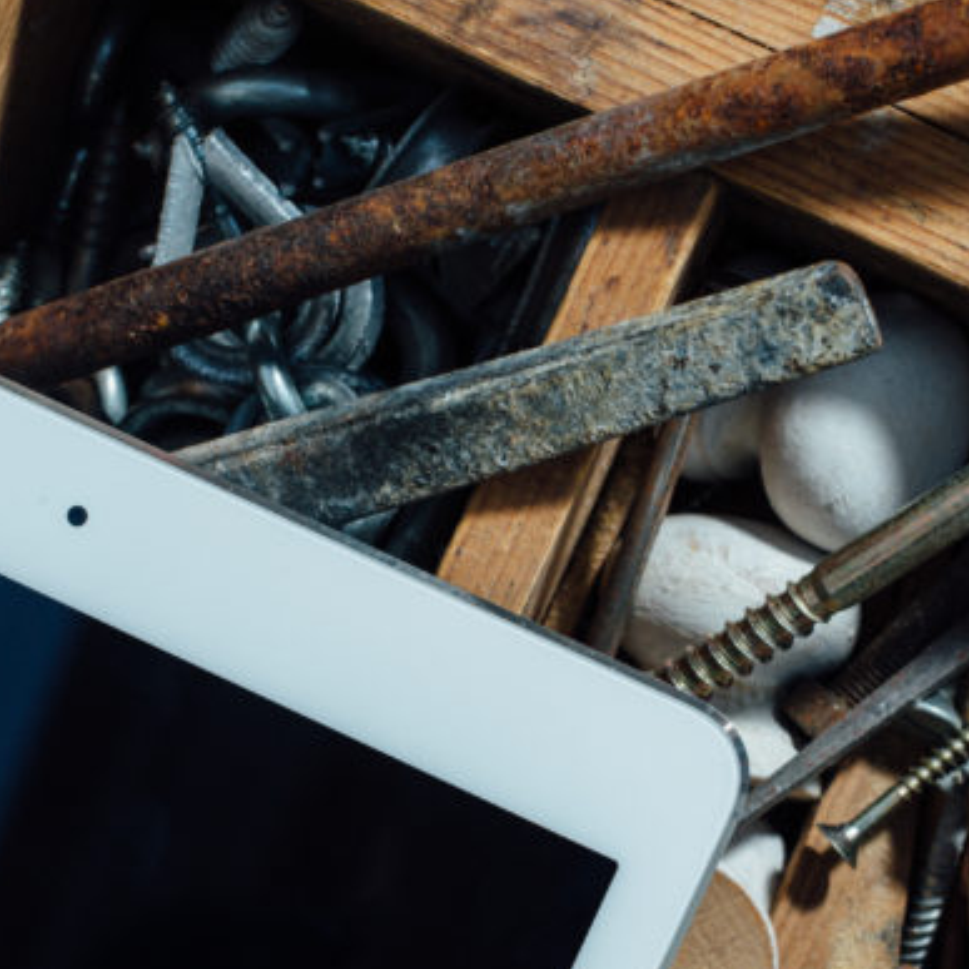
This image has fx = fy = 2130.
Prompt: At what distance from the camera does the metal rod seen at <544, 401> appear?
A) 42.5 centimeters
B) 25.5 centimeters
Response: B) 25.5 centimeters

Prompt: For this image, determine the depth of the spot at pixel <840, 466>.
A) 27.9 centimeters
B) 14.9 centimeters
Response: A) 27.9 centimeters

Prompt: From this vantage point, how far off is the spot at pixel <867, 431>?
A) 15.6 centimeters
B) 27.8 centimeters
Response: B) 27.8 centimeters

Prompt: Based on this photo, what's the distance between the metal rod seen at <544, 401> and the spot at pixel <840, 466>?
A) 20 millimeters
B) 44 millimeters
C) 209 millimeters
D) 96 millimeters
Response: B) 44 millimeters

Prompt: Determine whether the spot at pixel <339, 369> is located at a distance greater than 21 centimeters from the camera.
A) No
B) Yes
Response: B) Yes

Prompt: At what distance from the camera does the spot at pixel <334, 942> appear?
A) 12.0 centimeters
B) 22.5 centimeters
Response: B) 22.5 centimeters

